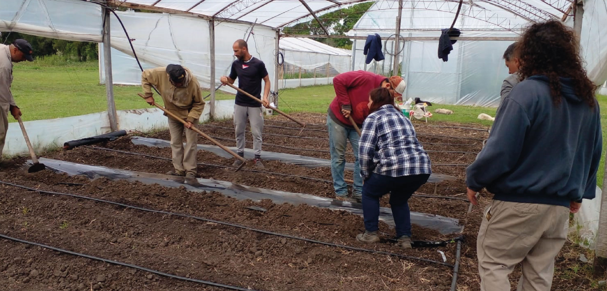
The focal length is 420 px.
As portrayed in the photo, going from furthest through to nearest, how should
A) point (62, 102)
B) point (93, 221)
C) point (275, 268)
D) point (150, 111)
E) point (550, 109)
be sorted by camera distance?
point (62, 102) → point (150, 111) → point (93, 221) → point (275, 268) → point (550, 109)

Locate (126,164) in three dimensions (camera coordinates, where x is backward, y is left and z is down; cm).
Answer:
(-566, 237, 25)

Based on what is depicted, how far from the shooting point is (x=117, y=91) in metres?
14.0

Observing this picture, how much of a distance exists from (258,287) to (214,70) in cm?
754

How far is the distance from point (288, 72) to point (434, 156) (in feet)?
49.1

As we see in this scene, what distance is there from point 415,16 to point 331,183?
453 inches

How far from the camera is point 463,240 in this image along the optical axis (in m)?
3.51

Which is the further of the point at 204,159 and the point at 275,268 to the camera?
the point at 204,159

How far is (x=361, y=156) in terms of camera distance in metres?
3.16

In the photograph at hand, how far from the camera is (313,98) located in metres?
16.3

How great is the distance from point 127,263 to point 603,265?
331 cm

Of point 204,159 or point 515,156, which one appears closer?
point 515,156

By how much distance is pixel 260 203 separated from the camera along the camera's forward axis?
13.8 feet

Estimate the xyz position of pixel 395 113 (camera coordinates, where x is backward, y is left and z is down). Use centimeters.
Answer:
(-314, -69, -24)

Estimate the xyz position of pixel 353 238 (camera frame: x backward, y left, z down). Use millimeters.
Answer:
(-3577, -420, 784)

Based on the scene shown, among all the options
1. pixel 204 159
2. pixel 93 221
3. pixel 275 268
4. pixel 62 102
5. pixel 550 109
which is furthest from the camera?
pixel 62 102

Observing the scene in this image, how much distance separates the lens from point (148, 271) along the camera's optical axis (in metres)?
2.89

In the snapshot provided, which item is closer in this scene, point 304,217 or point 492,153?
point 492,153

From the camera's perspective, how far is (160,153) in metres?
6.25

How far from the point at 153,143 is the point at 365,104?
4.08 metres

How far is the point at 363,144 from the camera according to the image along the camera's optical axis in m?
3.14

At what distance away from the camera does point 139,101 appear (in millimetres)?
11900

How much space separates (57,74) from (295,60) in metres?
10.6
